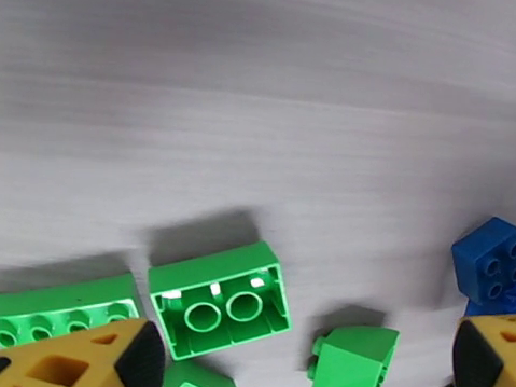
Suppose the green brick at <221, 300> is to be moved into the blue brick at <488, 257>'s column of the photo. Is the needed shift toward the right?

Yes

Would choosing the green brick at <221, 300> be an error if the request was for whichever of the green brick at <221, 300> and the blue brick at <488, 257> is further right in the image?

Yes

